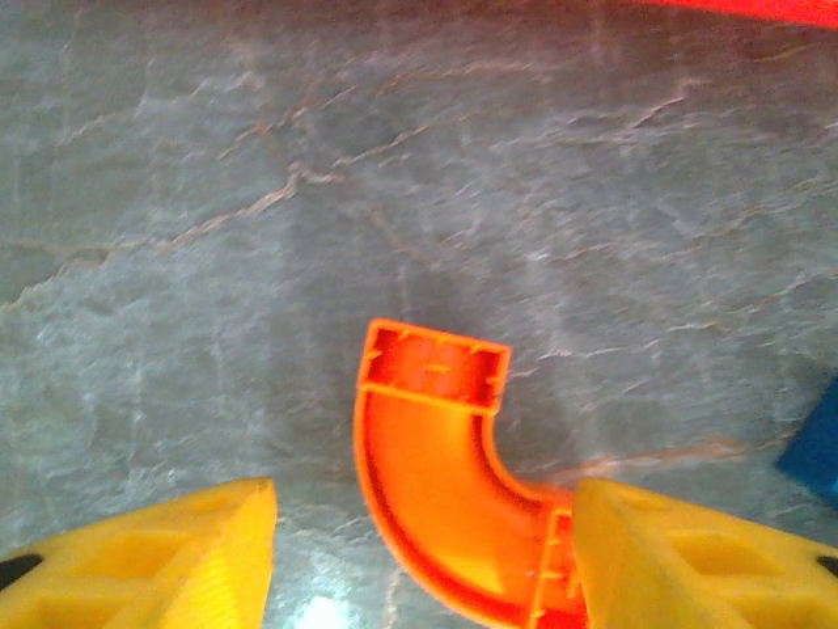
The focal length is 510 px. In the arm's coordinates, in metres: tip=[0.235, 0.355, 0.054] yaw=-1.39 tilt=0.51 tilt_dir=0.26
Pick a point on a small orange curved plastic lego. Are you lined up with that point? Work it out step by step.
Small orange curved plastic lego: at (481, 536)
Spot straight below the gripper: (431, 465)
Gap right in the image ≈ 0.012 m
Gap up in the image ≈ -0.016 m
Image right, in the arm's axes = (cos(yaw), sin(yaw)) = (cos(-1.39), sin(-1.39)) = (0.180, -0.984)
Image up, in the arm's axes = (-sin(yaw), cos(yaw)) = (0.984, 0.180)
Move = gap right × image right + gap up × image up = 0.012 × (0.180, -0.984) + (-0.016) × (0.984, 0.180) = (-0.014, -0.015) m
Goal = tip + move = (0.235, 0.355) + (-0.014, -0.015) = (0.221, 0.340) m
Distance to move = √((-0.014)² + (-0.015)²) = 0.021 m
Lined up (within 0.02 m)? 0.021 ≥ 0.02, so no
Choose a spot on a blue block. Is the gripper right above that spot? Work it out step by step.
Blue block: at (809, 457)
Spot straight below the gripper: (431, 465)
Gap right in the image ≈ 0.092 m
Gap up in the image ≈ 0.002 m
Image right, in the arm's axes = (cos(yaw), sin(yaw)) = (cos(-1.39), sin(-1.39)) = (0.180, -0.984)
Image up, in the arm's axes = (-sin(yaw), cos(yaw)) = (0.984, 0.180)
Move = gap right × image right + gap up × image up = 0.092 × (0.180, -0.984) + 0.002 × (0.984, 0.180) = (0.019, -0.090) m
Goal = tip + move = (0.235, 0.355) + (0.019, -0.090) = (0.254, 0.265) m
Distance to move = √(0.019² + (-0.090)²) = 0.092 m
Lined up (within 0.02 m)? 0.092 ≥ 0.02, so no
